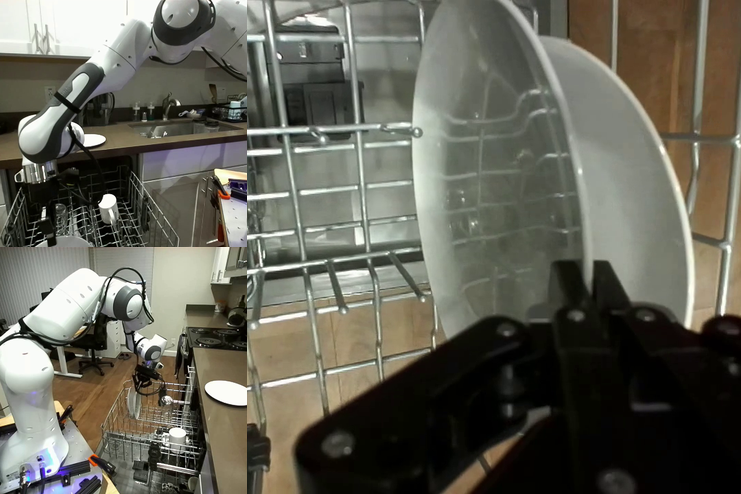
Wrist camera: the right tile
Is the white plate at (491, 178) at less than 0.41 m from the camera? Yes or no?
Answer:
Yes.
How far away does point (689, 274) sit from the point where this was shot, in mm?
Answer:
I'd estimate 186 mm.
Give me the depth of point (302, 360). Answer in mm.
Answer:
I'd estimate 971 mm.
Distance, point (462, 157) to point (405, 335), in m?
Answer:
Around 0.808 m.
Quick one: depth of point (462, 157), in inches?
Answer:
Roughly 10.2 in.
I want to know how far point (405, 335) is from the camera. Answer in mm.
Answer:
It's 1018 mm away.
